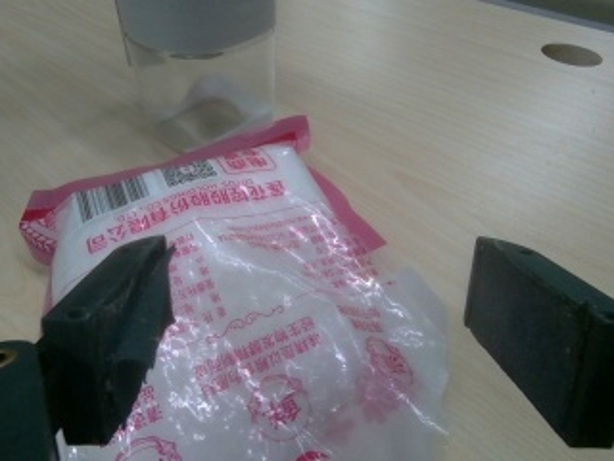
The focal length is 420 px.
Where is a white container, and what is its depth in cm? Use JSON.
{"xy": [200, 43], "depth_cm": 20.7}
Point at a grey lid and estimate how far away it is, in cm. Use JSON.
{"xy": [177, 25], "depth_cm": 20.2}
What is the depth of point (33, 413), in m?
0.05
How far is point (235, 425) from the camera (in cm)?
13.2
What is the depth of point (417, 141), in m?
0.27
